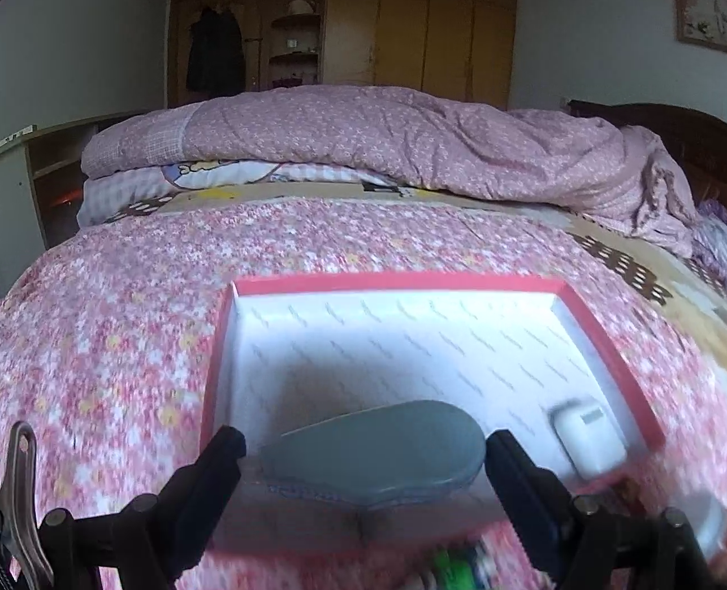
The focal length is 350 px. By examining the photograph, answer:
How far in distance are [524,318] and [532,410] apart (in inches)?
3.75

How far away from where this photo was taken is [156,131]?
59.7 cm

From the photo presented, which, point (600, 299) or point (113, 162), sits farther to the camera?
point (113, 162)

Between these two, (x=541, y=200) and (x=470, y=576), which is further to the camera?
(x=541, y=200)

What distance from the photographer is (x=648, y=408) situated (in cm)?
17.4

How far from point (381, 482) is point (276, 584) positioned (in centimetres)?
8.8

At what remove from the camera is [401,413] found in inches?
4.69

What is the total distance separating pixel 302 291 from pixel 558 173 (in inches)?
24.95

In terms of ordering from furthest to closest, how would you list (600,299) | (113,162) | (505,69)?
(505,69) > (113,162) > (600,299)

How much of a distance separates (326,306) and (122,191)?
0.674m

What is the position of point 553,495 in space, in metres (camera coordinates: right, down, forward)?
(0.049, 0.050, 0.068)

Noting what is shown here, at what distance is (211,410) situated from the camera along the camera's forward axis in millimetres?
156

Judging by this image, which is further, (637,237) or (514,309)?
(637,237)

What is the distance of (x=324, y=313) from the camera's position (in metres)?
0.246

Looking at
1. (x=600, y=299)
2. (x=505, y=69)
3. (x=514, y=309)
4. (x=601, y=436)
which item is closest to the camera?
(x=601, y=436)

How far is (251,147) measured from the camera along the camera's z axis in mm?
635

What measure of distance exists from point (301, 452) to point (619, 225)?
3.182 feet

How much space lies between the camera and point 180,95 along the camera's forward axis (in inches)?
101.74

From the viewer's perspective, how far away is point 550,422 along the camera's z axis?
197 mm

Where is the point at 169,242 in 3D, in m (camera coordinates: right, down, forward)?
(-0.234, -0.071, 0.372)

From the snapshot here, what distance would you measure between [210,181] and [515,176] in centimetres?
63.5

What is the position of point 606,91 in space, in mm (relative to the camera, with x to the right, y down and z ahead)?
(1525, -1370, 1517)

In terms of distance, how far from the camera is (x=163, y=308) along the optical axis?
0.823 ft
